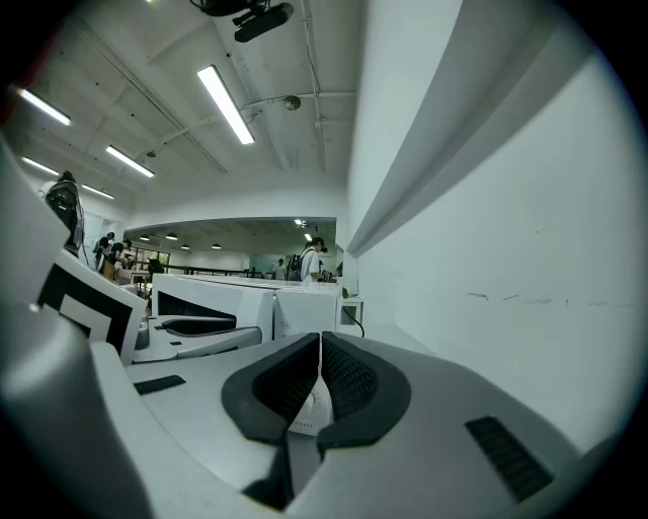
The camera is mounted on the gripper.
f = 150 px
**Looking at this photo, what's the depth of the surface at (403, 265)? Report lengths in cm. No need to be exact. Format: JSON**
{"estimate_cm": 80}

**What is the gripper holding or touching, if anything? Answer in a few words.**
Nothing that can be seen

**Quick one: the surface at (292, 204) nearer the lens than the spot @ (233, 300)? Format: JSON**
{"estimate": false}

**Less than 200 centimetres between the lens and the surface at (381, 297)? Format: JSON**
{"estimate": true}

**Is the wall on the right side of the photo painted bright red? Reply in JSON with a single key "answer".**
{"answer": "no"}

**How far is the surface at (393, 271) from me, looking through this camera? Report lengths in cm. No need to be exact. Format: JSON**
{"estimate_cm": 94}

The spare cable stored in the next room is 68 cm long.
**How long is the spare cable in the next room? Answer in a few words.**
68 cm

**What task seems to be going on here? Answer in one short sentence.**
No clear task is under way; the gripper seems to be idle near some white equipment.

